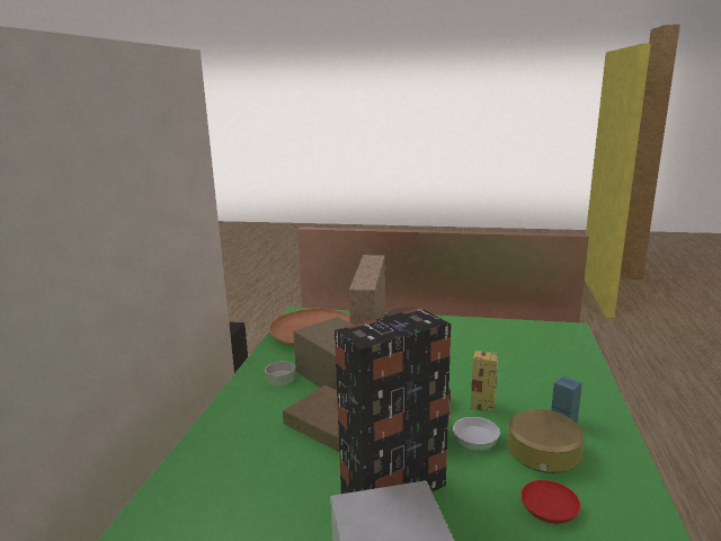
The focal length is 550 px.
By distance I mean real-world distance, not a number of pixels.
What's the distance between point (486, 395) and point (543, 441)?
about 12cm
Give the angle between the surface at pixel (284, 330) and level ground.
about 1 degree
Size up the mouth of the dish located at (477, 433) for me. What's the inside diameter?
about 5cm
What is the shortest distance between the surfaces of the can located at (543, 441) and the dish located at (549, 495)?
about 2cm
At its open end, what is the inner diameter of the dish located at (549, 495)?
about 6cm
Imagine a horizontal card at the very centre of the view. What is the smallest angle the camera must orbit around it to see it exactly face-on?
about 72 degrees
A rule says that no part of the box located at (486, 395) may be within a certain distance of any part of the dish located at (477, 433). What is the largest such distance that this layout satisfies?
about 4cm
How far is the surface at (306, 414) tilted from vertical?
about 89 degrees
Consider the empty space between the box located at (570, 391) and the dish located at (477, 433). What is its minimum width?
about 8cm
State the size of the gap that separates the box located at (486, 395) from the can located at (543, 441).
about 5cm
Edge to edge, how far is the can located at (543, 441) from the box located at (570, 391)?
about 2cm
